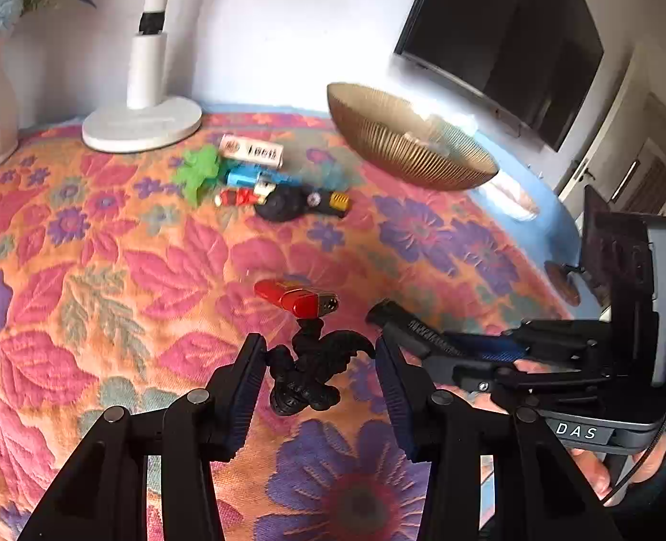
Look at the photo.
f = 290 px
whether the surface at <108, 236> is farther from the viewer than the surface at <151, 404>
(A) Yes
(B) No
A
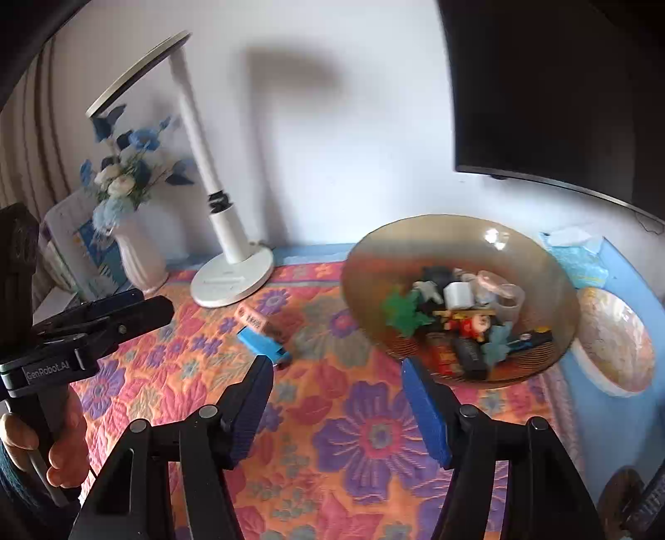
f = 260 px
whether the surface at <482, 121> is farther from the viewer than the surface at <444, 398>
(A) No
(B) Yes
B
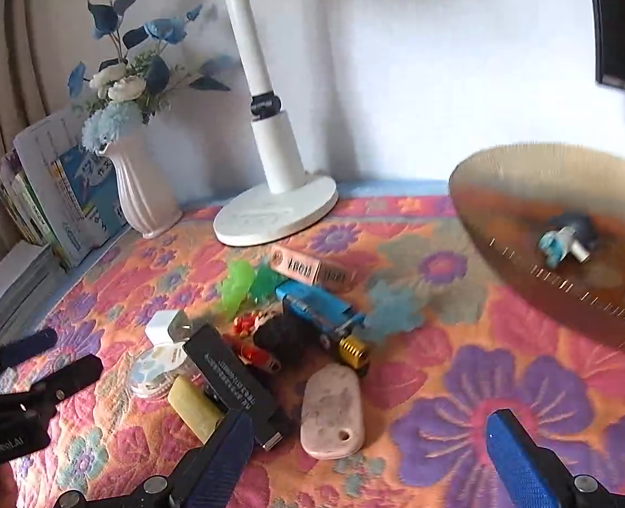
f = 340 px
whether the surface at <282, 288> is farther from the viewer than the surface at <123, 85>
(A) Yes
(B) No
B
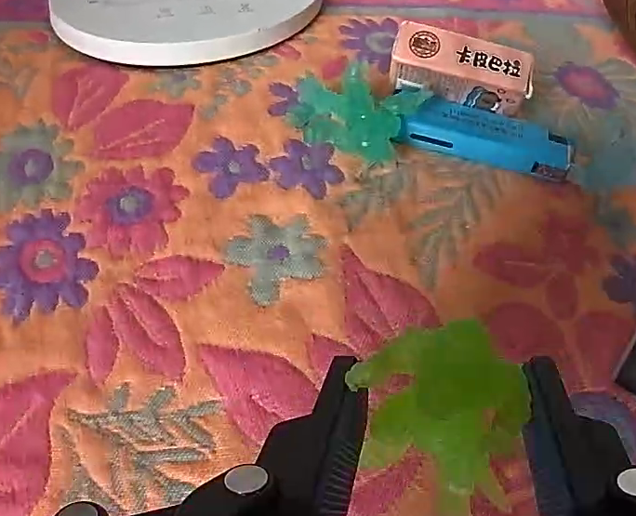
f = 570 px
whether the surface at <275, 54> is farther from the viewer than the surface at <33, 297>
(A) No
(B) Yes
B
